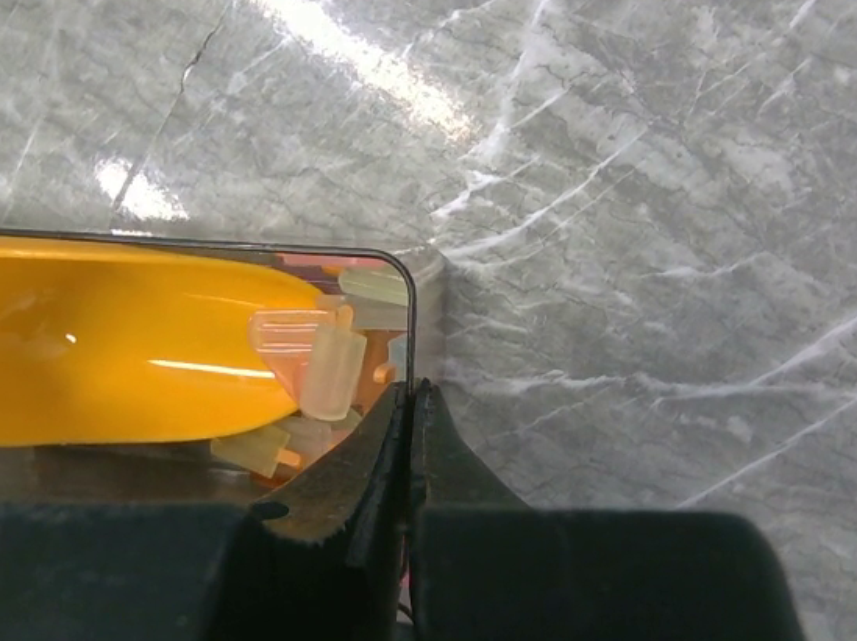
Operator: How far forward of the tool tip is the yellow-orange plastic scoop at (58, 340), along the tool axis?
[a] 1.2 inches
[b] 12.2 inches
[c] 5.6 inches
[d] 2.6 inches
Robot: [a] 1.2 inches
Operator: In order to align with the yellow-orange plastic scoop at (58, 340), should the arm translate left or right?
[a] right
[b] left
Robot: [b] left
